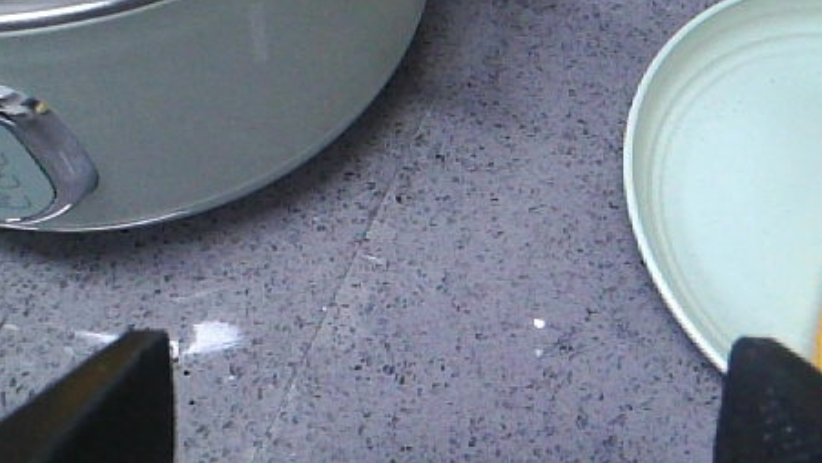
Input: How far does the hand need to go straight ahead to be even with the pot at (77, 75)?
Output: For the fingertips to be even with the pot at (77, 75), the arm must advance 0.127 meters.
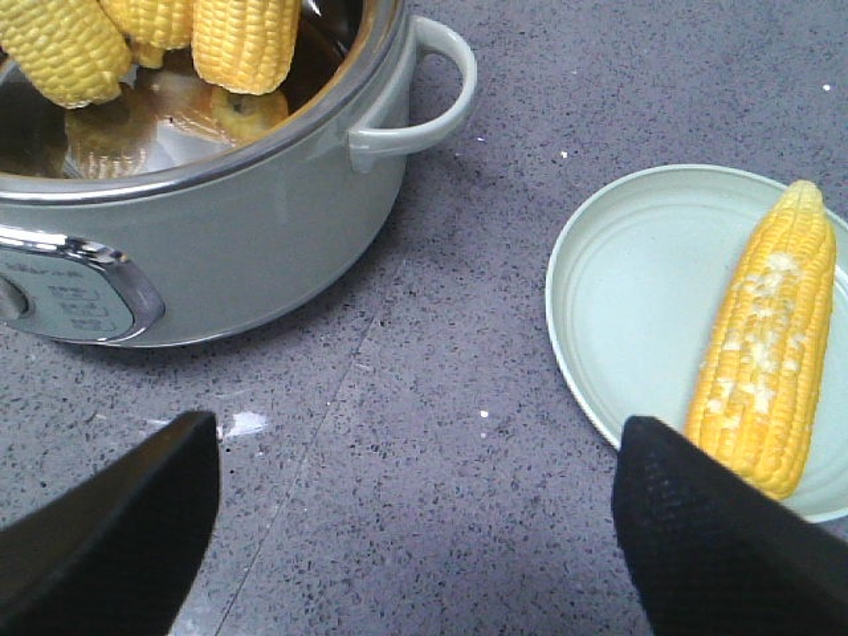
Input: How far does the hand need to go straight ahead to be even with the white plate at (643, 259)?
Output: For the fingertips to be even with the white plate at (643, 259), the arm must advance 0.254 meters.
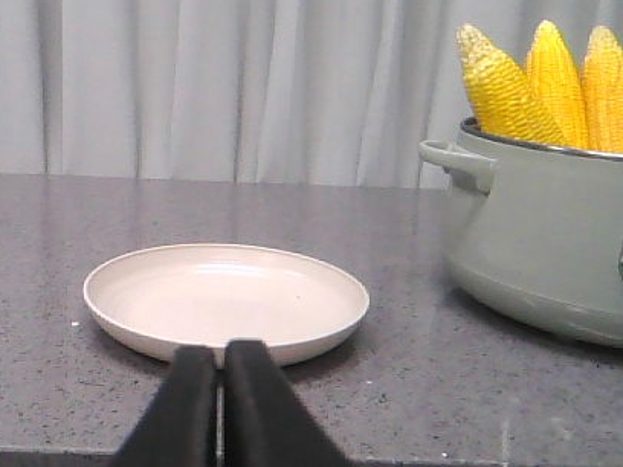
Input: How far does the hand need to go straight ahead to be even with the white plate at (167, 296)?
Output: For the fingertips to be even with the white plate at (167, 296), the arm must advance 0.384 meters.
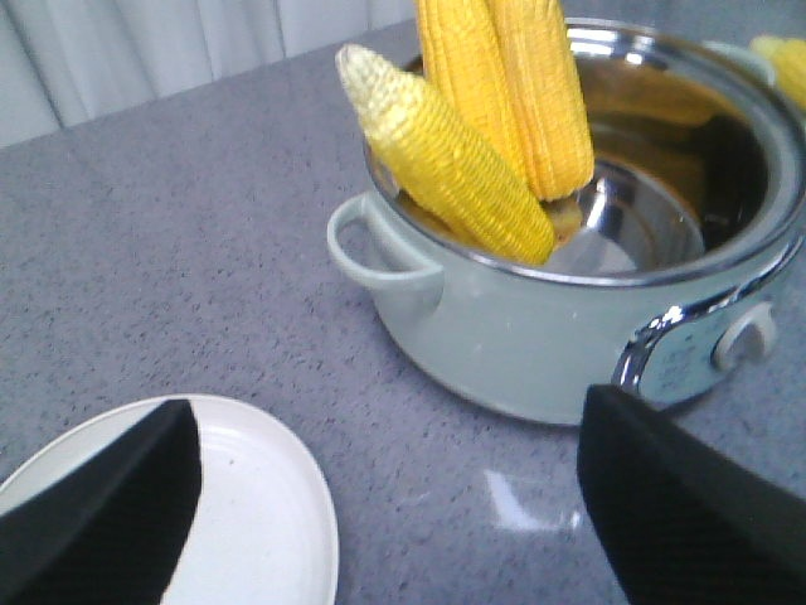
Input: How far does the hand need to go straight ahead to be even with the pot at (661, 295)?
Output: For the fingertips to be even with the pot at (661, 295), the arm must advance 0.153 meters.
